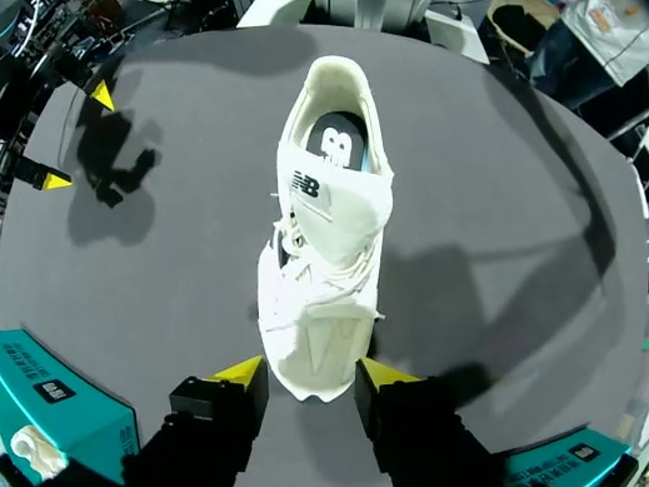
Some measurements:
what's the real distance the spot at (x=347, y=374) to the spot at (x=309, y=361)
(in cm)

3.2

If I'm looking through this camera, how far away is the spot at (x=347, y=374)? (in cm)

19.1

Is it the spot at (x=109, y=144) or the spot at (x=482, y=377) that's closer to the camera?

spot at (x=482, y=377)

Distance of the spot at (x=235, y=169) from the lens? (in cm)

28.3

